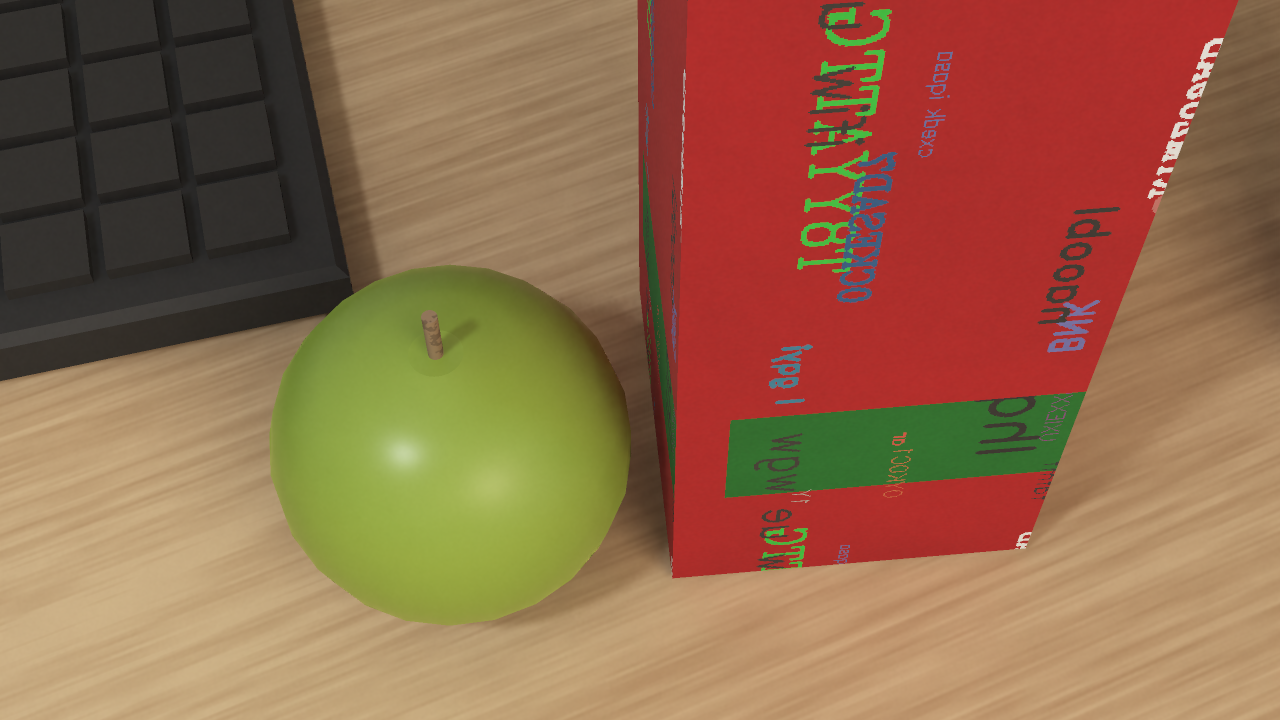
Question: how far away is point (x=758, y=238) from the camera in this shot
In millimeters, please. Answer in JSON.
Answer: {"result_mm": 237}

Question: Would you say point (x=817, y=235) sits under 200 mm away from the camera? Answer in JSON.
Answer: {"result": false}

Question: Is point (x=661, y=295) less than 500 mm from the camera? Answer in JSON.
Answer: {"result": true}

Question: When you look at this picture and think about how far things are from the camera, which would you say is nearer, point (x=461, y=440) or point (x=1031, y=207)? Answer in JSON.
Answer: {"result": "point (x=1031, y=207)"}

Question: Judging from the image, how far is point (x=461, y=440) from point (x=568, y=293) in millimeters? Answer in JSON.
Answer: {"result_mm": 86}

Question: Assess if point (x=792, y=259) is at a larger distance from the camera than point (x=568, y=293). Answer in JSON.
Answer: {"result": false}

